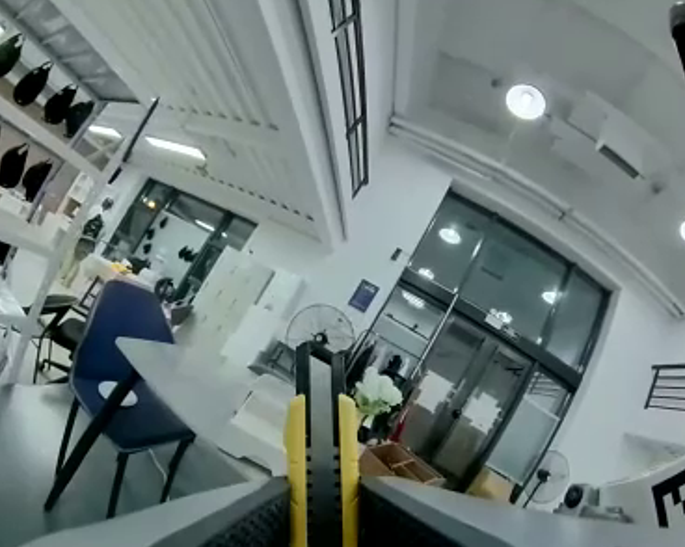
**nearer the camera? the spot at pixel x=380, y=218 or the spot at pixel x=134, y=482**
the spot at pixel x=134, y=482

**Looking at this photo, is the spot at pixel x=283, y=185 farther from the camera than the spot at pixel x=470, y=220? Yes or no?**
no

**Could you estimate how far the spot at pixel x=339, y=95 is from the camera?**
approx. 2.29 m

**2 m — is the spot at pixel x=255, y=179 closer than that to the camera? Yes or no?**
no

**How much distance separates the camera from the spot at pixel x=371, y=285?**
approx. 4.21 m

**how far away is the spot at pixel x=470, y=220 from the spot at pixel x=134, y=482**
approx. 5.36 m

